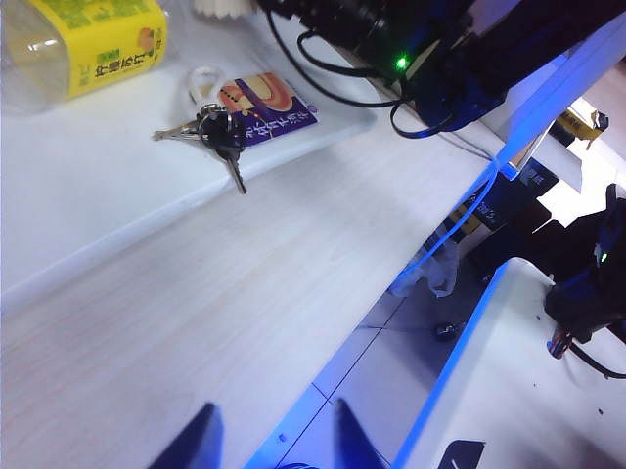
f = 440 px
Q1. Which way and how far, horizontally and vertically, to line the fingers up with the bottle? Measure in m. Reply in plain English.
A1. 0.147 m to the left and 0.048 m up to line up with the bottle.

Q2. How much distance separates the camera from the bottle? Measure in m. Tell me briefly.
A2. Approximately 0.268 m.

